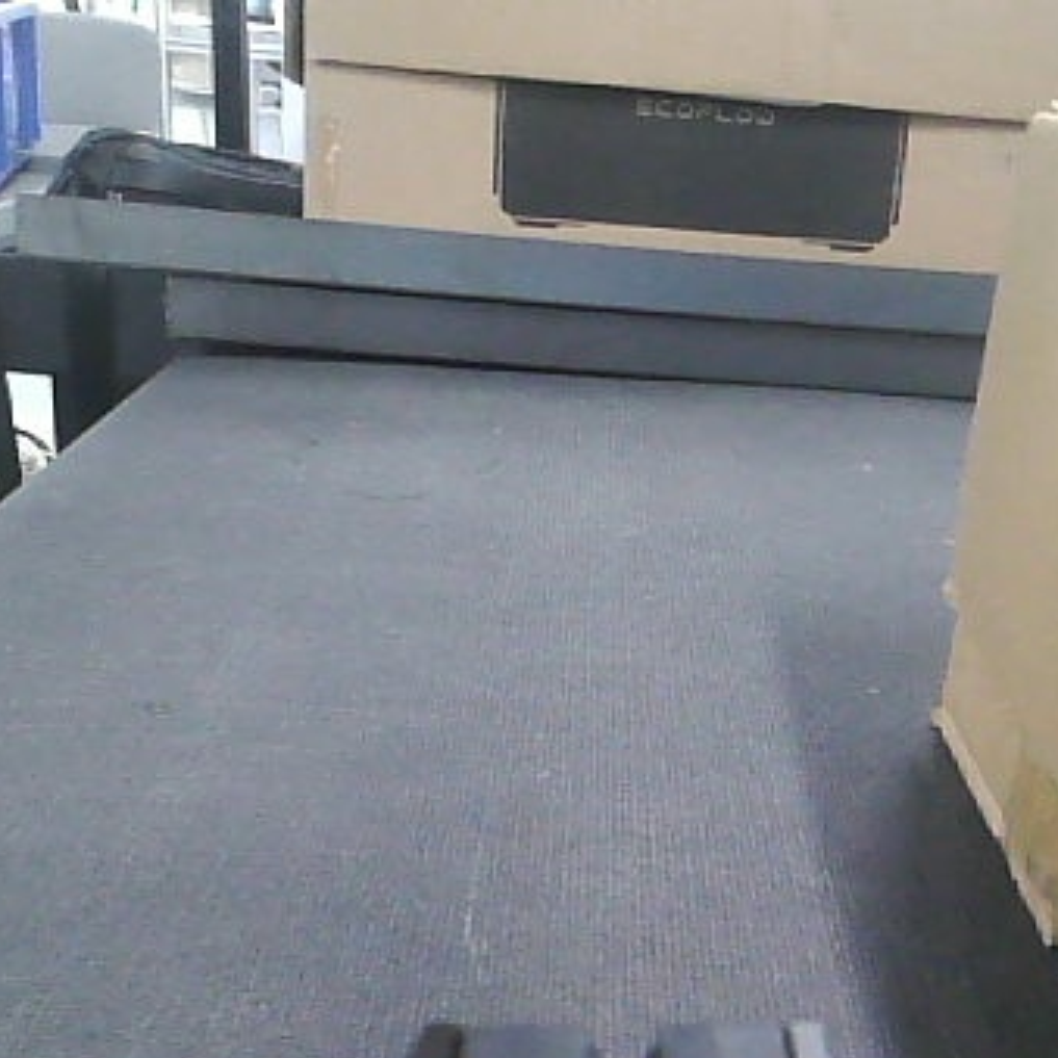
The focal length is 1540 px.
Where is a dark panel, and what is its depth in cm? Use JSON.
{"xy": [703, 154], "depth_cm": 99.2}
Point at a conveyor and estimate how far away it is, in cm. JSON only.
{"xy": [319, 778], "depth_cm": 48.3}
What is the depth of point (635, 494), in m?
0.785
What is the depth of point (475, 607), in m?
0.629
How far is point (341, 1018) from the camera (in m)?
0.371
